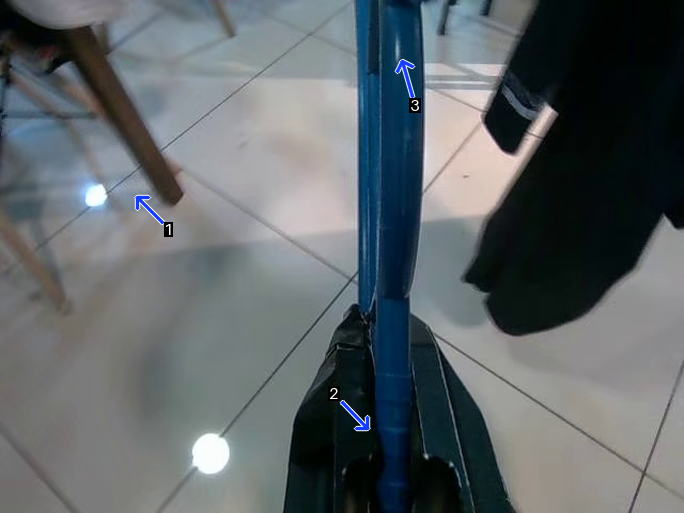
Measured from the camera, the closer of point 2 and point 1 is point 2.
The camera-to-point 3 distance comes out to 6.0 centimetres.
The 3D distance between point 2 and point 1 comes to 98.2 centimetres.
